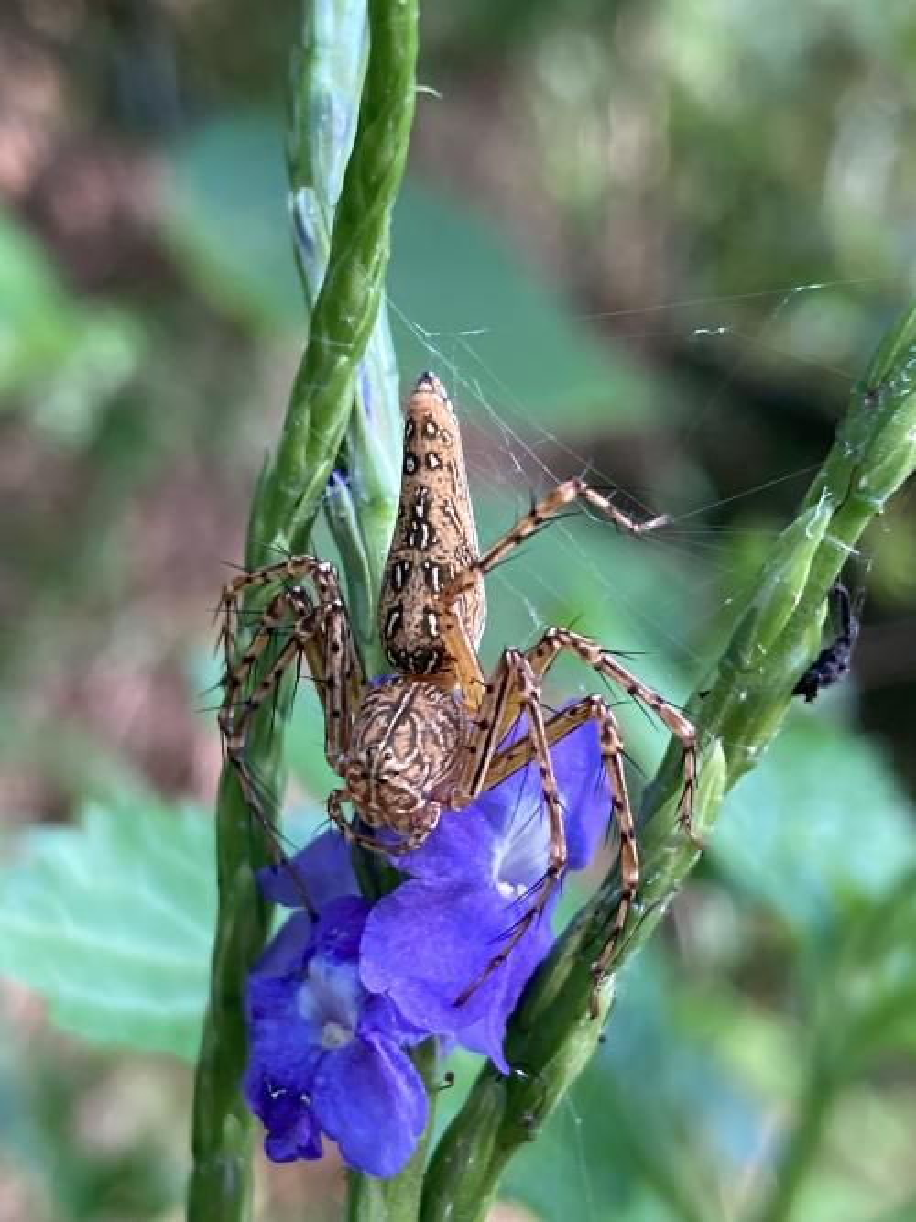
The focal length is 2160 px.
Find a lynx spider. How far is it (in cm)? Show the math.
Location: (435, 671)
Opposite edges: (407, 407), (605, 973)
Span in the image = √((605 − 407)² + (973 − 407)²) = 600 px
True span ≈ 2.1 cm
Distance = focal length × true span ÷ span in the image = 2160 × 2.1 ÷ 600 = 7.6 cm
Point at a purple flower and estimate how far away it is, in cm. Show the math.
Location: (482, 898)
Opposite edges: (409, 1019), (592, 726)
Span in the image = √((592 − 409)² + (1019 − 726)²) = 345 px
True span ≈ 1.1 cm
Distance = focal length × true span ÷ span in the image = 2160 × 1.1 ÷ 345 = 6.9 cm
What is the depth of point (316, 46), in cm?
6.8
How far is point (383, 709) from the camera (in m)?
0.075
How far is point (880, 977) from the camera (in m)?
0.114
